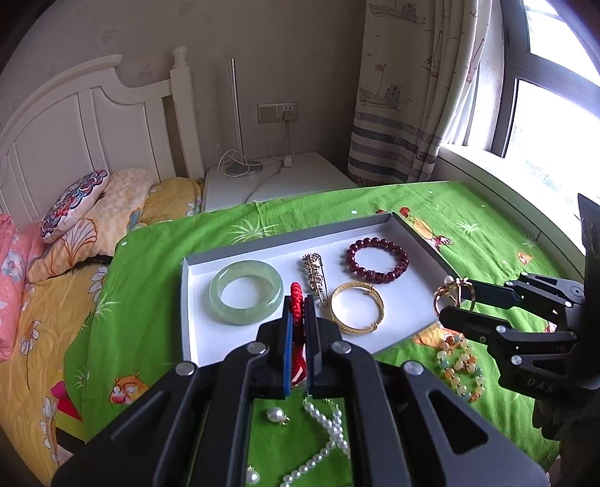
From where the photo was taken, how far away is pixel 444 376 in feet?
0.537

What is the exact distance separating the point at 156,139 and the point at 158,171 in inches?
5.81

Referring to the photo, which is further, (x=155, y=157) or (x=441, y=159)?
(x=155, y=157)

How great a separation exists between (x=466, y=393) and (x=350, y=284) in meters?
0.176

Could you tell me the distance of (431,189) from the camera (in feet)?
1.494

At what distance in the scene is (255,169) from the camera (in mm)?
846

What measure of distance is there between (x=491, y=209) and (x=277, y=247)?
50.8 centimetres

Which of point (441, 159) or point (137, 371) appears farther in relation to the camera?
point (441, 159)

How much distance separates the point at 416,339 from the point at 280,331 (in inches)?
6.77

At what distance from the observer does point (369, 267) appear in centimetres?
27.4

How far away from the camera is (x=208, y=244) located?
0.313 meters

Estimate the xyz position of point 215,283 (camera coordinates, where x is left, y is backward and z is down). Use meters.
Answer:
(0.088, -0.232, 0.039)

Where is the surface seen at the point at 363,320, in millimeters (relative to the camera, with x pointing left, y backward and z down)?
(-65, -220, 75)

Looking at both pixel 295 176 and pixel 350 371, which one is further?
pixel 295 176

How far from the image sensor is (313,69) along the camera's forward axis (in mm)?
775

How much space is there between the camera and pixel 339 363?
0.074 meters

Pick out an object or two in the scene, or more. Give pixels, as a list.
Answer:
- red cord bracelet (296,295)

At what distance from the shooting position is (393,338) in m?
0.203
